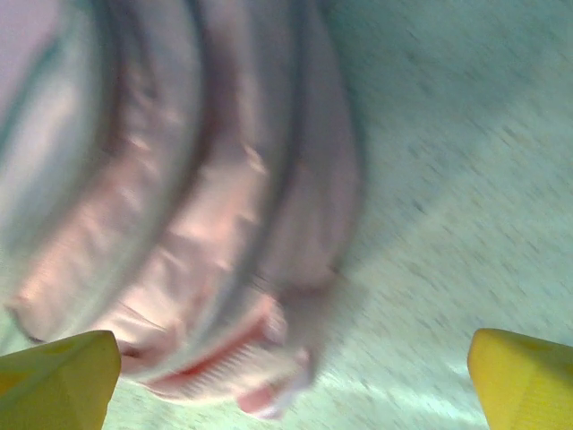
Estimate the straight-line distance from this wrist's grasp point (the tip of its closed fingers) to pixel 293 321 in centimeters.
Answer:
9.0

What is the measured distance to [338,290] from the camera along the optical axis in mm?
227

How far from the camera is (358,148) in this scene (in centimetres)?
21.8

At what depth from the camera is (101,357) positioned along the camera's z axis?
0.284 feet

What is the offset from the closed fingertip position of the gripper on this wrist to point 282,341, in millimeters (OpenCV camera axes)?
(-4, 28, 85)

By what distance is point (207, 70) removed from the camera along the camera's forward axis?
154mm

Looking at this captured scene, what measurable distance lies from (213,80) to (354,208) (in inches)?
4.17

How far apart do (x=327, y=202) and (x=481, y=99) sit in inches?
3.90

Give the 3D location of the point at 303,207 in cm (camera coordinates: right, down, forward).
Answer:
(0.8, -0.6, 17.7)

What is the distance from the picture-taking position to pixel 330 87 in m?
0.18

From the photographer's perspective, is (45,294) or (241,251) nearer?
(241,251)

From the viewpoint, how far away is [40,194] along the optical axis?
161 mm

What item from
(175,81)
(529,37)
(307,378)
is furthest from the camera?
(307,378)

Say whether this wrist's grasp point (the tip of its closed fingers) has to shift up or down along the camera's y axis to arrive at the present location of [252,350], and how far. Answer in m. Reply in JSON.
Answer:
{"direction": "down", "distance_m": 0.035}

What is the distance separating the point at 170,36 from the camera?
15.3 cm

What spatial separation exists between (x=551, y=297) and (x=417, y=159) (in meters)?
0.10

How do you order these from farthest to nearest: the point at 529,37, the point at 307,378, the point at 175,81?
the point at 307,378 → the point at 529,37 → the point at 175,81

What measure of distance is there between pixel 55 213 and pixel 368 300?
0.583 feet

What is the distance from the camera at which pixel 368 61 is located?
214 millimetres

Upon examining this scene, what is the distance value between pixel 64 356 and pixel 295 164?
0.396 feet

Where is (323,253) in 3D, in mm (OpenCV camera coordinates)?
(20, 20, 196)

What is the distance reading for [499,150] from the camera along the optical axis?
0.598 ft

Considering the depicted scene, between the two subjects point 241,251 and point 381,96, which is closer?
point 241,251

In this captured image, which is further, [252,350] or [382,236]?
[382,236]

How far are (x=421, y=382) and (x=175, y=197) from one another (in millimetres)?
174

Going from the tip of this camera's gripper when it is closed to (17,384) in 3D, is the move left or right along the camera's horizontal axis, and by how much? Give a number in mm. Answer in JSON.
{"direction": "left", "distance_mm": 53}

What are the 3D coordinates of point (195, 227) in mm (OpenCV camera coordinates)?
(-45, 5, 170)
